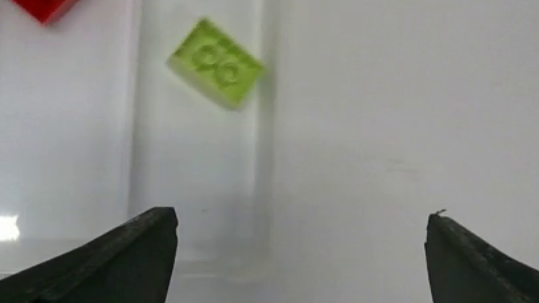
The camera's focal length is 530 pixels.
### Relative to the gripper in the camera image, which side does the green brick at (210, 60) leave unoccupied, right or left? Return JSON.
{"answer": "right"}

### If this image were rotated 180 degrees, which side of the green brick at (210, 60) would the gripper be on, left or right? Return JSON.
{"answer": "left"}

